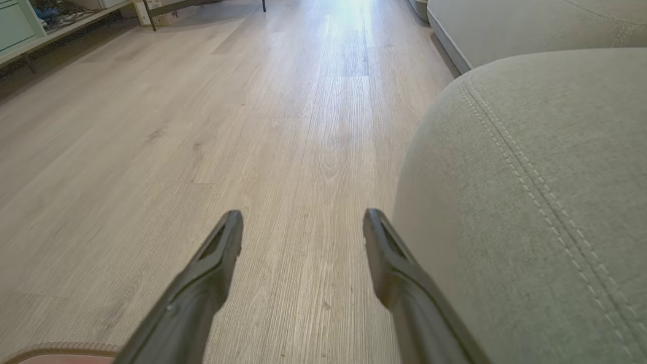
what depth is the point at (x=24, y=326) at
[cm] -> That's 48.0 cm.
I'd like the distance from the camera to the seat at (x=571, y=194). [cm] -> 17.8 cm, roughly.
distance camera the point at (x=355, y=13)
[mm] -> About 1785 mm from the camera.
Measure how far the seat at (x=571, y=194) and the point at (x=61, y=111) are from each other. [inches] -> About 58.4 in.
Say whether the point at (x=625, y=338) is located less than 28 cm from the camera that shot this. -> yep
